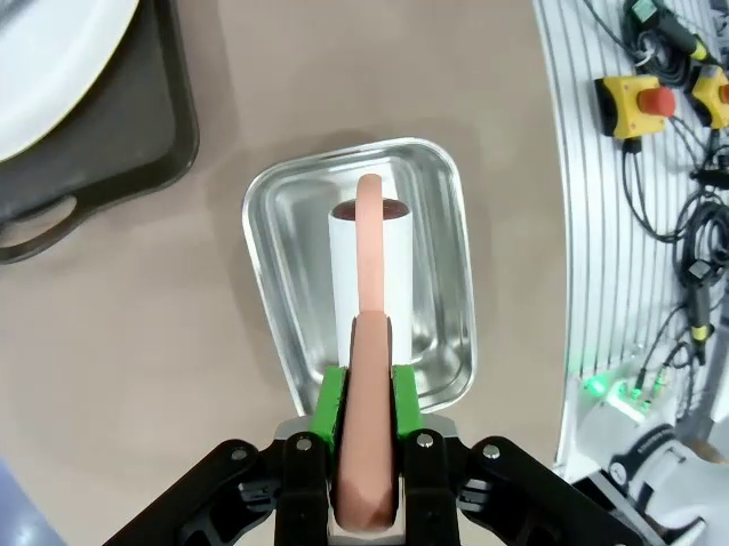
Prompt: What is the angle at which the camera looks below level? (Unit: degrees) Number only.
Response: 70

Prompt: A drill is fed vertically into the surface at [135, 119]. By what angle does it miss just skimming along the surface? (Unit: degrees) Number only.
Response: 87

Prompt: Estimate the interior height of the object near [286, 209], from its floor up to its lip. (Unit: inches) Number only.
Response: 2.2

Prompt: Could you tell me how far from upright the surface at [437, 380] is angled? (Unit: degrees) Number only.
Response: 7

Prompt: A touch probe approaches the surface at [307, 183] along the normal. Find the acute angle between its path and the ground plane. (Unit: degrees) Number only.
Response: 84

